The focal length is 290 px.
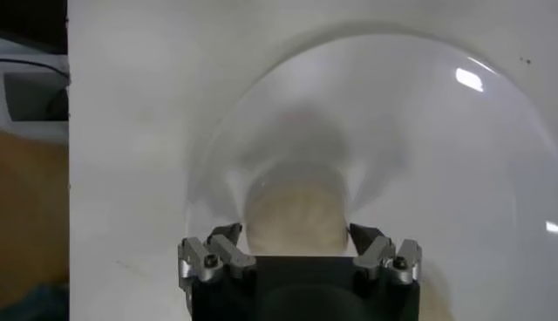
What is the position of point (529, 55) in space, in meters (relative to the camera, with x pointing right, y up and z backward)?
(0.224, 0.096, -0.257)

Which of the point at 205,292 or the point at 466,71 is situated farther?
the point at 466,71

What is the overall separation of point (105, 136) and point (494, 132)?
334 millimetres

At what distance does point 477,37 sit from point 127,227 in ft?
1.16

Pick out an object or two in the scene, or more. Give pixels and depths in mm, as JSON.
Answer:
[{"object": "flat white plate", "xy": [471, 132], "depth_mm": 245}]

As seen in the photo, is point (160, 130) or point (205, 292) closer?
point (205, 292)

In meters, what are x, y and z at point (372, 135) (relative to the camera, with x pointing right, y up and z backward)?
(0.078, 0.022, -0.246)

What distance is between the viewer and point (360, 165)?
24.8 cm

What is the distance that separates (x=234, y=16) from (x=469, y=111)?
21.7 centimetres

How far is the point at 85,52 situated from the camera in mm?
243

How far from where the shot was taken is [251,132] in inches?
9.09

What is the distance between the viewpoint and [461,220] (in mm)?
254

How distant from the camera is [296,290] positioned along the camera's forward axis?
136 mm

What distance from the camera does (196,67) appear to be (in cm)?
24.6

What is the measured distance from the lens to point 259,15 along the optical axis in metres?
0.25

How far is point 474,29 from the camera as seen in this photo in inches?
10.00

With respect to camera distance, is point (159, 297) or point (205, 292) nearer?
point (205, 292)

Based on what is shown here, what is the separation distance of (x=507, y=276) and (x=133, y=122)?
0.36 m
